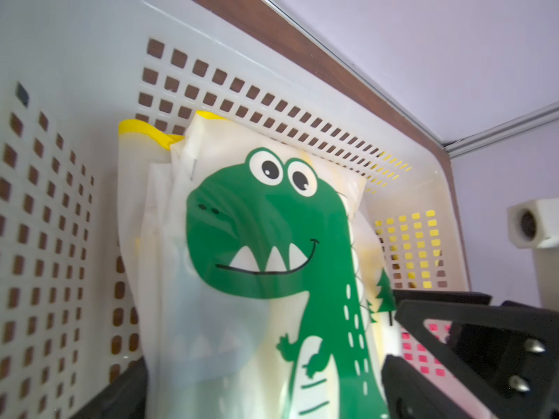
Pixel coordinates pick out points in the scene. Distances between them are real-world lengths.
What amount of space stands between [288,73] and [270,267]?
0.103m

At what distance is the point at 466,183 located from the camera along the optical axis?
644mm

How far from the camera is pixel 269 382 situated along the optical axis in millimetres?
104

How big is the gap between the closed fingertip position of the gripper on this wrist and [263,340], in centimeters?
1.6

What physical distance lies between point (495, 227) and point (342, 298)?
0.648 metres

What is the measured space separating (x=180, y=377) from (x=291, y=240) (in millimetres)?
81

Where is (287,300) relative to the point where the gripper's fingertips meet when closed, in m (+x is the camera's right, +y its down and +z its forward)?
(0.008, -0.010, 0.030)

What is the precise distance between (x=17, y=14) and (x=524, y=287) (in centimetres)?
79.4

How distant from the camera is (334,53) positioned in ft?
1.330

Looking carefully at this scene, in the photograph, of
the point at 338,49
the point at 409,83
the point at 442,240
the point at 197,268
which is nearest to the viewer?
the point at 197,268

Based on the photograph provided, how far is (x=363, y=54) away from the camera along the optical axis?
0.424 metres

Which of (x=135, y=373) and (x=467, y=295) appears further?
(x=467, y=295)

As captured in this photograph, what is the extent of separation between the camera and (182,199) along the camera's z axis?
0.363 feet

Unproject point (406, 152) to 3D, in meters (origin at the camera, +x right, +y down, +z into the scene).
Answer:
(0.118, -0.050, 0.230)

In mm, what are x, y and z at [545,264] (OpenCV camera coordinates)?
(178, 35, 165)

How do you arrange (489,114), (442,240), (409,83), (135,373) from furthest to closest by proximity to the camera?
1. (489,114)
2. (409,83)
3. (442,240)
4. (135,373)

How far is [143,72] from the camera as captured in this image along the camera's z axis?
11.5cm

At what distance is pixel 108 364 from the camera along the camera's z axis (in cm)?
13.3

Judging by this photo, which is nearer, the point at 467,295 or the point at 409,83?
the point at 467,295

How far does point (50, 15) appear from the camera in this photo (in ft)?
0.258

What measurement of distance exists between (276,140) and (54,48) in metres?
0.123

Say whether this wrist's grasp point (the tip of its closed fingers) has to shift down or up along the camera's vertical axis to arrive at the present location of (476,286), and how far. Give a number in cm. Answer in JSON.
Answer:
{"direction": "down", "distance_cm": 12.0}

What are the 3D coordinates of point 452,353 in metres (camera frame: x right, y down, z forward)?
(0.106, 0.083, 0.145)

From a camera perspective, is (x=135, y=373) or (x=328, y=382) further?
(x=328, y=382)

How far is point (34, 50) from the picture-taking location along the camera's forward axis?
0.077m

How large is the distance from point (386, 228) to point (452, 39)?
32.1 cm

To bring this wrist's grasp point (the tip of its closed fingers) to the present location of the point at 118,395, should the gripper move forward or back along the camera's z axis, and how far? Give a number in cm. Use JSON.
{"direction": "back", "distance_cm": 2.8}
